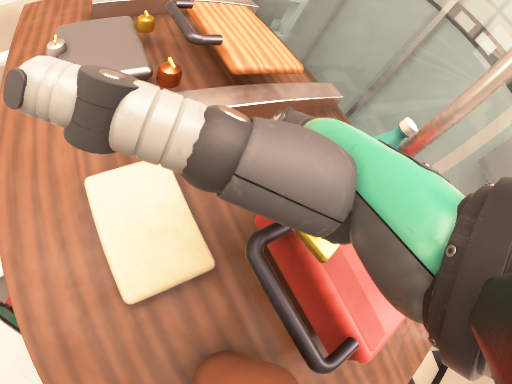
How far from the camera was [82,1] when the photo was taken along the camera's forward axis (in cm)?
37.7

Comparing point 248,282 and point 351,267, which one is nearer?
point 351,267

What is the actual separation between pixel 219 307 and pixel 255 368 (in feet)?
0.335

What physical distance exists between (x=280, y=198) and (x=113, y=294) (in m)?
0.211

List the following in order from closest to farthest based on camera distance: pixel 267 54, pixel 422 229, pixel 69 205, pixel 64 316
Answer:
pixel 422 229 < pixel 64 316 < pixel 69 205 < pixel 267 54

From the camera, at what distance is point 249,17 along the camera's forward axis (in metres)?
0.410

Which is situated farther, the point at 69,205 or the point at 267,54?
the point at 267,54

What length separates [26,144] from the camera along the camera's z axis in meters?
0.223

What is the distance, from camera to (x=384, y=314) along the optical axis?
0.205 m

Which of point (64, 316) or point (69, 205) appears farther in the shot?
point (69, 205)

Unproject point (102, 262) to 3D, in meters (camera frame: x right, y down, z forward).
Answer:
(-0.149, 0.068, 0.214)

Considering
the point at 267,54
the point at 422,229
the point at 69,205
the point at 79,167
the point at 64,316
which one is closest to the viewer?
the point at 422,229

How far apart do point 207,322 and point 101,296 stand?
0.349 ft

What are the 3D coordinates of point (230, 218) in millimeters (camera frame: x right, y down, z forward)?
(-29, 30, 293)

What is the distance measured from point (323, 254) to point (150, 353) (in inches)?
7.13

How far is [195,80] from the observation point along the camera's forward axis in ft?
1.235

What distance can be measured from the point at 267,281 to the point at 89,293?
0.554 ft

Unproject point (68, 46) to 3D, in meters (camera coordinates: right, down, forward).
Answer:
(-0.271, -0.210, 0.262)

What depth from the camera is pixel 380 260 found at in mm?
73

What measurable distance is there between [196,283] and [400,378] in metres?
0.332

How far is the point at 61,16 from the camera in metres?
0.335

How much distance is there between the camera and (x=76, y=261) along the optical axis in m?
0.203

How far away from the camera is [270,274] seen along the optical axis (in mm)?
181
